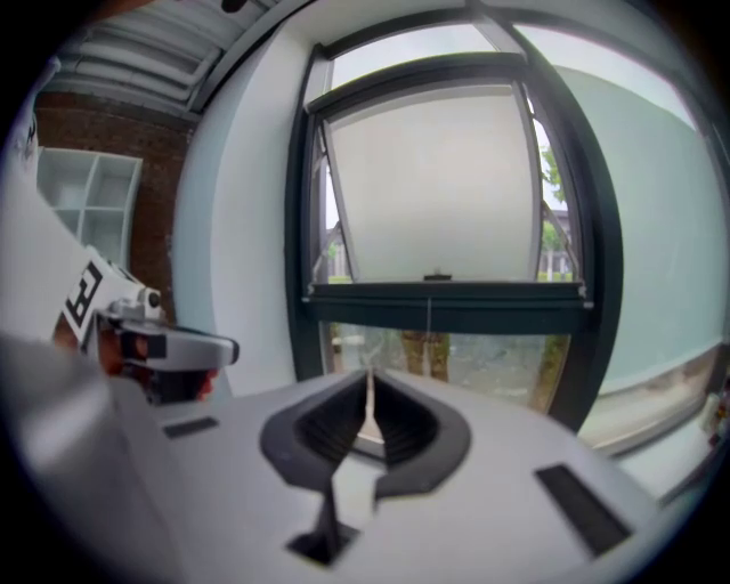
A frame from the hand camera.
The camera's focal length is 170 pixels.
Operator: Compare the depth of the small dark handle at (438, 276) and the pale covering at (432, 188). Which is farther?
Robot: the small dark handle
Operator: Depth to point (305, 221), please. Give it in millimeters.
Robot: about 550 millimeters
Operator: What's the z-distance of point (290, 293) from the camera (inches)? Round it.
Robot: about 22 inches
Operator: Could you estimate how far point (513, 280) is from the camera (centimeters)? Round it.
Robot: about 58 centimeters
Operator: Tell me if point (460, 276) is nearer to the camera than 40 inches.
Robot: yes
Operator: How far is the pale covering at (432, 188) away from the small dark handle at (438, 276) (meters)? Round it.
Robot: about 0.35 meters
